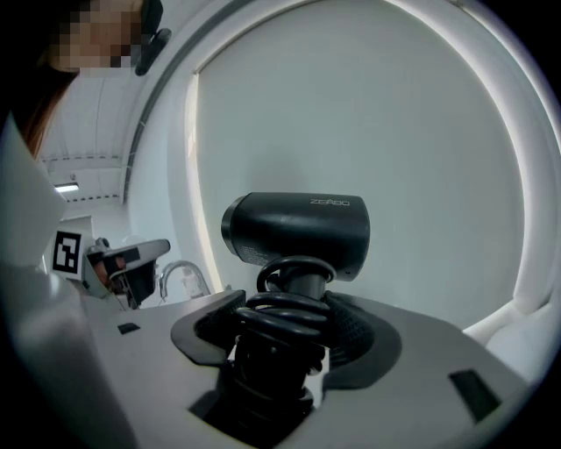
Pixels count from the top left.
Query: Taking the surface at (376, 216) as the reference, how far behind it is the surface at (218, 116) in depth (centimeters)? No need to be exact. Just the number.
Result: 24
Query: please estimate depth for the surface at (285, 135)
(Unit: centimeters) No need to be exact. Just the number.
Result: 42
Query: How far would I have to move to get from the surface at (218, 116) to the surface at (392, 220) in a straight line (centimeters)? No need to be exact. Just the number.
Result: 91
